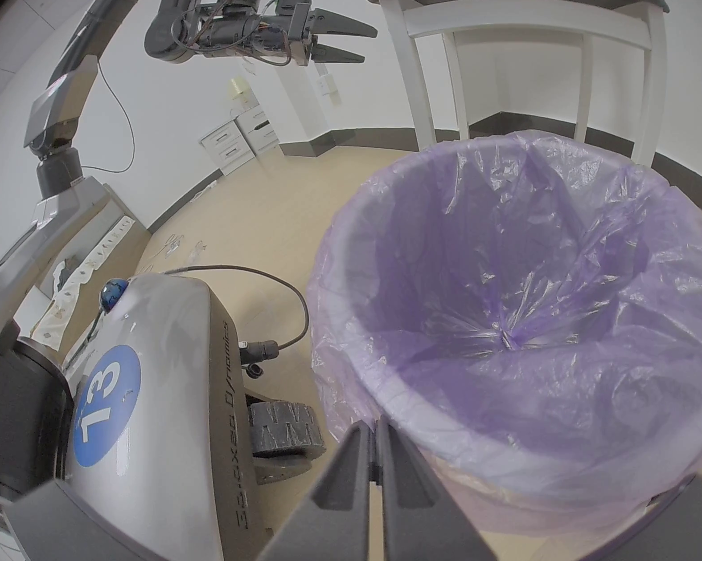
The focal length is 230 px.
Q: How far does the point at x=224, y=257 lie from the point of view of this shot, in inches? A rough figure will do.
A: 31 in
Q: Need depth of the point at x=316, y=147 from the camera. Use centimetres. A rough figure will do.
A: 115 cm
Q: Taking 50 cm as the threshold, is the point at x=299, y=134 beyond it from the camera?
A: yep
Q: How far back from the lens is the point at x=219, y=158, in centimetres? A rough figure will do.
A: 202 cm
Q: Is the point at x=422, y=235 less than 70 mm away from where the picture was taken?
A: nope
